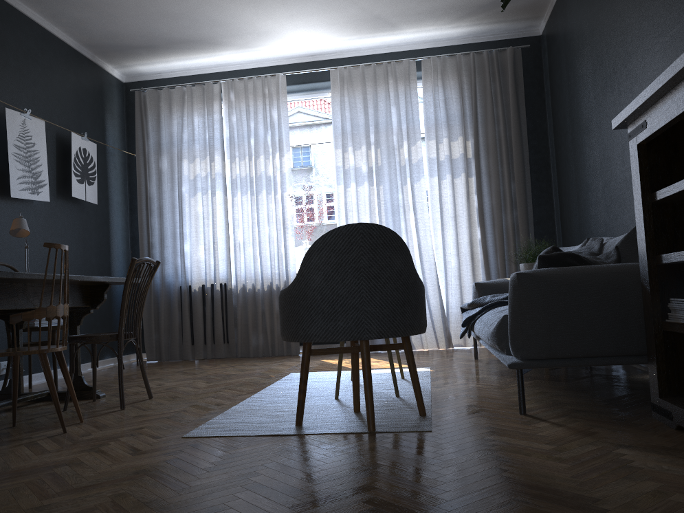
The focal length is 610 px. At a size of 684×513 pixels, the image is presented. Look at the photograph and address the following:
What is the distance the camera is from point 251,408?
3.02m

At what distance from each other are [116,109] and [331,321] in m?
4.87

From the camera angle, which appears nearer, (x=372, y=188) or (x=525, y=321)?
(x=525, y=321)

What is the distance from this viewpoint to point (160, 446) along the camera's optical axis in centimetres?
231

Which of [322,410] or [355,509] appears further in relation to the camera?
[322,410]

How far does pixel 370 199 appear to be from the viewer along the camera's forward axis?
230 inches

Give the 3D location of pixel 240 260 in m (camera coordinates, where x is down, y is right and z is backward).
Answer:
(0.04, -1.00, -6.01)

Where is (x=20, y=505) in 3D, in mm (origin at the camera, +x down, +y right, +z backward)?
(691, -891, -1680)

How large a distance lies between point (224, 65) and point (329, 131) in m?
1.28

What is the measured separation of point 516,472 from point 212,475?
0.91 meters

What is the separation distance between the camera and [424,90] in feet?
19.3

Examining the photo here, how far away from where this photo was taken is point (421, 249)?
571 centimetres

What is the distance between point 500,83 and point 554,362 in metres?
3.90

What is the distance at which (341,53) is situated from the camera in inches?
243

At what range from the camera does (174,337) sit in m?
6.06

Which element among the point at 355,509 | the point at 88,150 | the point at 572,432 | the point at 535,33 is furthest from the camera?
the point at 535,33

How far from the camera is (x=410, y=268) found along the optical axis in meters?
2.49

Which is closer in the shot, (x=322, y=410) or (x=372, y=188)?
(x=322, y=410)

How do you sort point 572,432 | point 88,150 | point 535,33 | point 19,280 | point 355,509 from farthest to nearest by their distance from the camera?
1. point 535,33
2. point 88,150
3. point 19,280
4. point 572,432
5. point 355,509

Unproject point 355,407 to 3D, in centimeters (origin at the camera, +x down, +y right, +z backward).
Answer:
(69, 6, -276)

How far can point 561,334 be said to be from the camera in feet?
8.01

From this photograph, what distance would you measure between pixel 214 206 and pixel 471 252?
2.55 m

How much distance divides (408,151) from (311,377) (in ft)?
8.59
